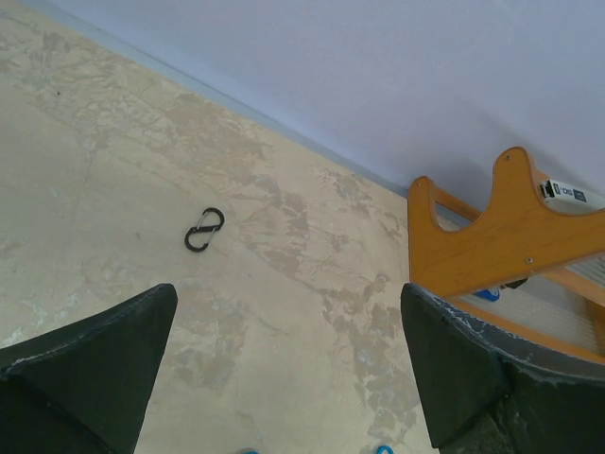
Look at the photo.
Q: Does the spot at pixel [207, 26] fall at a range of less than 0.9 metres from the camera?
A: Yes.
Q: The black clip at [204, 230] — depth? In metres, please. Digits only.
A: 0.349
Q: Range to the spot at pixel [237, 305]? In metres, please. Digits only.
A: 0.341
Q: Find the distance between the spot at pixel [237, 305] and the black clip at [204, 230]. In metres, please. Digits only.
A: 0.077
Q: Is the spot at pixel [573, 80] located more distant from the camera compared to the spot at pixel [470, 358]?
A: Yes.
